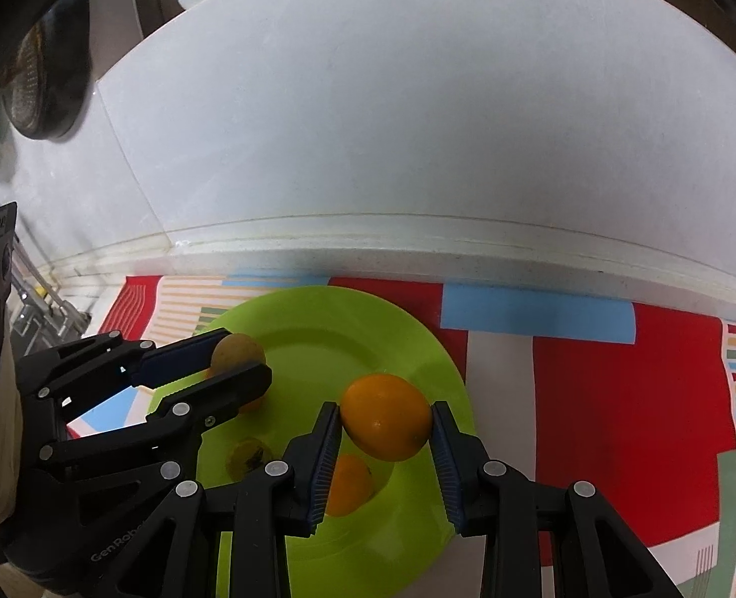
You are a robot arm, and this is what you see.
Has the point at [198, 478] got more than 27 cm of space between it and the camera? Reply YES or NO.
NO
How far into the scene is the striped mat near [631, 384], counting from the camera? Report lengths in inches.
5.8 in from the camera.
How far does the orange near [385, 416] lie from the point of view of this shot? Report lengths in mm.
It's 99 mm away.
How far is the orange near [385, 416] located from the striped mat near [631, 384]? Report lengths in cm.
Just about 18.2 cm.
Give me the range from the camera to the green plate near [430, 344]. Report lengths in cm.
It's roughly 18.0 cm from the lens.
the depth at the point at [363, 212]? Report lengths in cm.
Maybe 21.2 cm.
